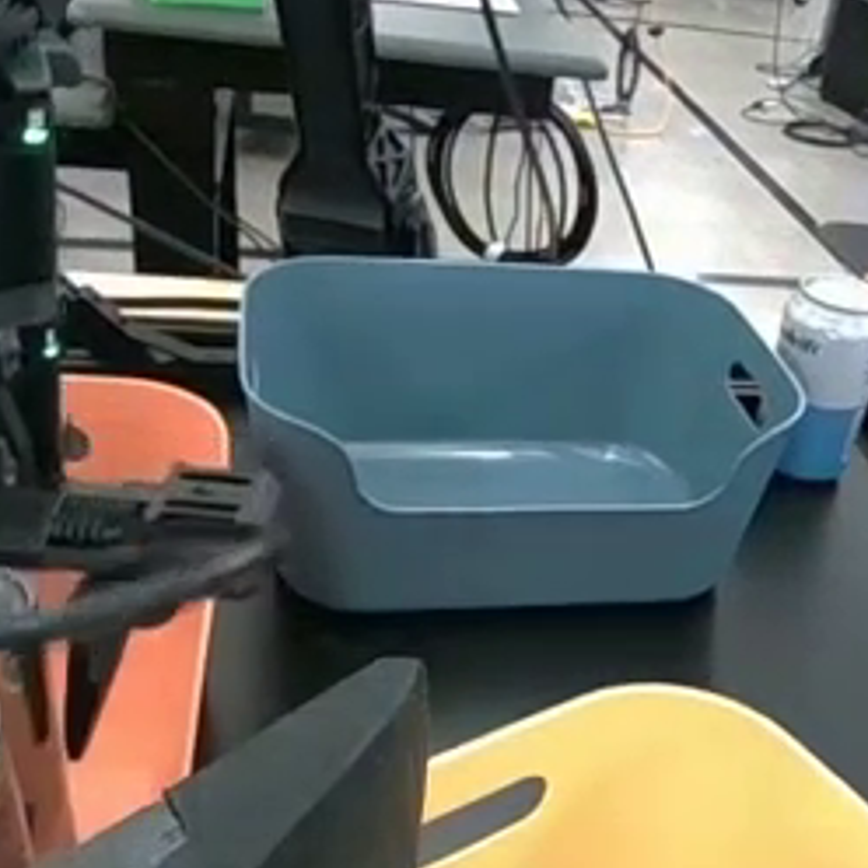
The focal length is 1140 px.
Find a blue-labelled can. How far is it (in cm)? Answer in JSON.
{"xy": [838, 306], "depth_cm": 68.7}
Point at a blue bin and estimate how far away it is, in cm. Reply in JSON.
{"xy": [519, 456], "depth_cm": 71.5}
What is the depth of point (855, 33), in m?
4.647
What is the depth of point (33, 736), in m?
0.335
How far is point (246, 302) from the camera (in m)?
0.575
